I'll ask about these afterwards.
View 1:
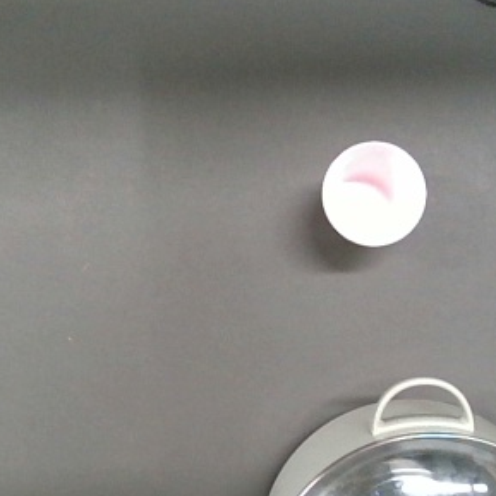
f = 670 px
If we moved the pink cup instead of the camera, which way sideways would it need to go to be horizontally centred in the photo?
left
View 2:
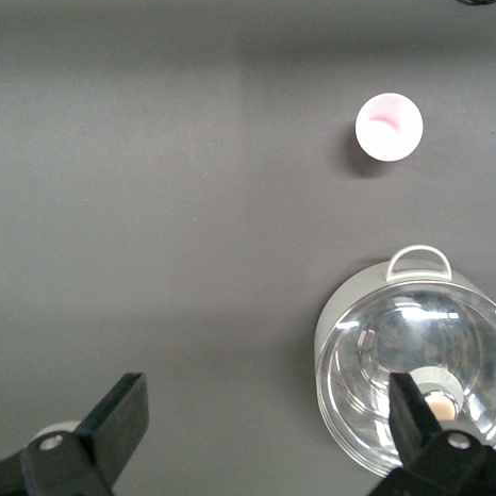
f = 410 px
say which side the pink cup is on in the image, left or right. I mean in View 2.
right
